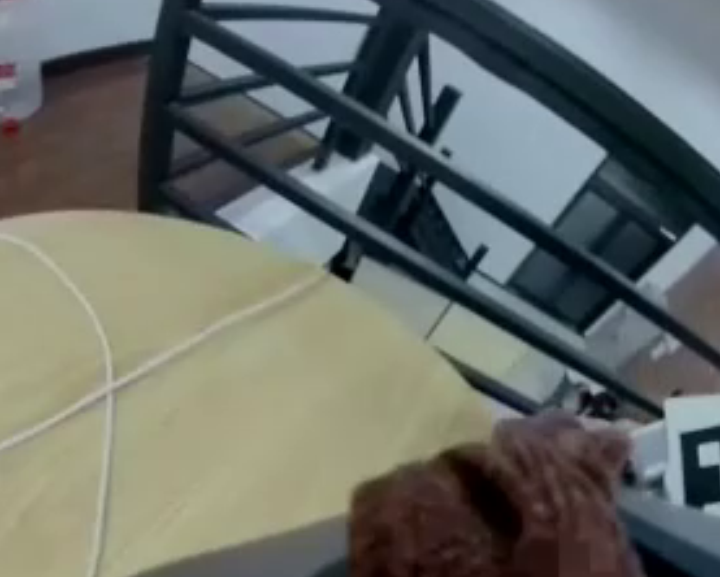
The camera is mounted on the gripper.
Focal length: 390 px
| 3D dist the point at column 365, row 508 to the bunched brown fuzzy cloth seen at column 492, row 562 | 3.0 cm |
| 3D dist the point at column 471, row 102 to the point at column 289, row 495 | 364.3 cm |
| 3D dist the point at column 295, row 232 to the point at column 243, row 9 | 93.1 cm |
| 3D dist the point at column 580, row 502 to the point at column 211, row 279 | 30.0 cm |
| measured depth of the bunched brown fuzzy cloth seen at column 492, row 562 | 6.1 cm |
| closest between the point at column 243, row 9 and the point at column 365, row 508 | the point at column 365, row 508 |
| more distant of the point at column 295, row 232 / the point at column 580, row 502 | the point at column 295, row 232 |
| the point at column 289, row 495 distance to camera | 22.4 cm |
